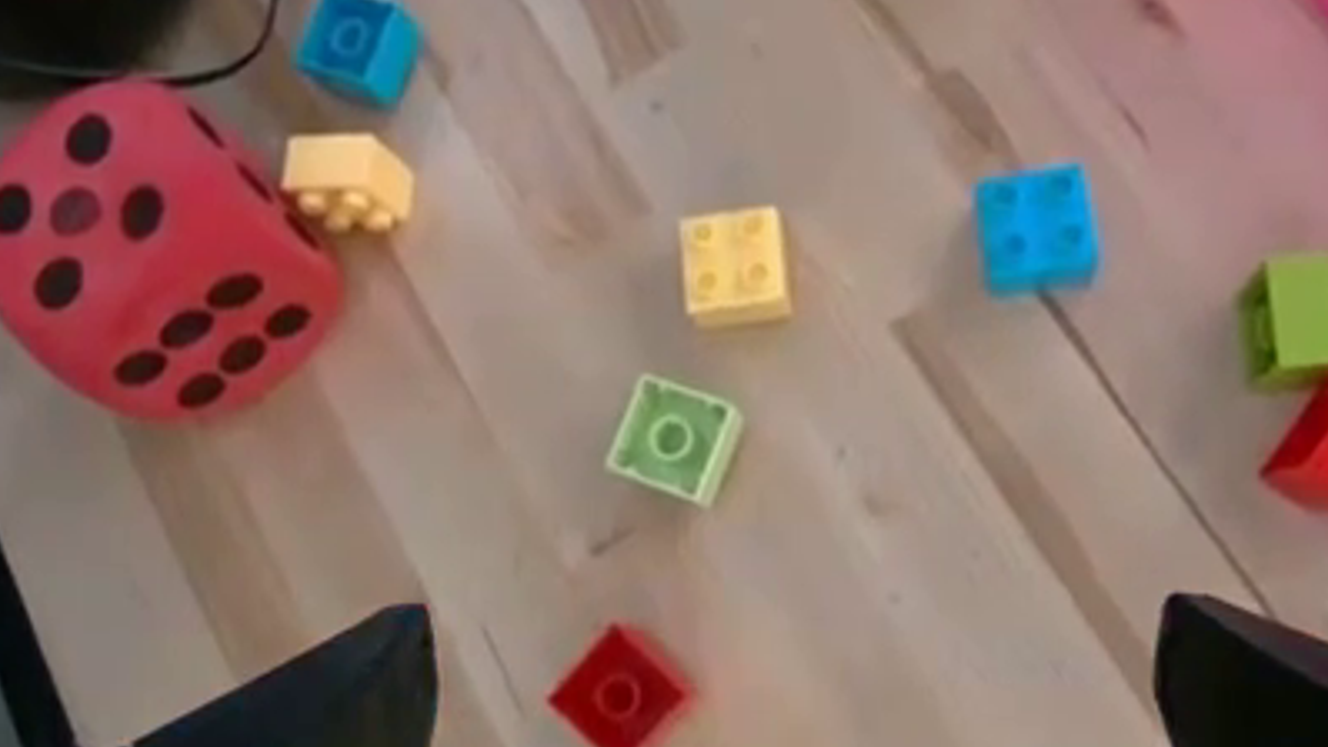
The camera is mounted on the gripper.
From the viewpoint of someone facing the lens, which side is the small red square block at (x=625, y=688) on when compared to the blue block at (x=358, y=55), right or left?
left
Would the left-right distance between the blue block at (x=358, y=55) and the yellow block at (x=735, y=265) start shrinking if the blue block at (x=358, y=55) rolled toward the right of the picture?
yes
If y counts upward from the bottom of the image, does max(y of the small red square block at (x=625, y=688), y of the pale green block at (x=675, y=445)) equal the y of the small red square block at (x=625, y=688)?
no
